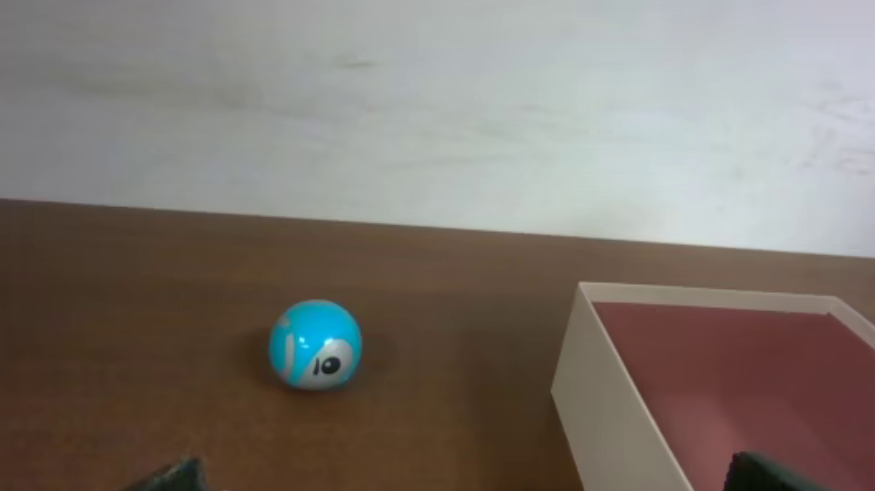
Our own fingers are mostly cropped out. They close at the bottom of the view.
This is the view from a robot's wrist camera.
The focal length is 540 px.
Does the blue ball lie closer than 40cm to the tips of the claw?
yep
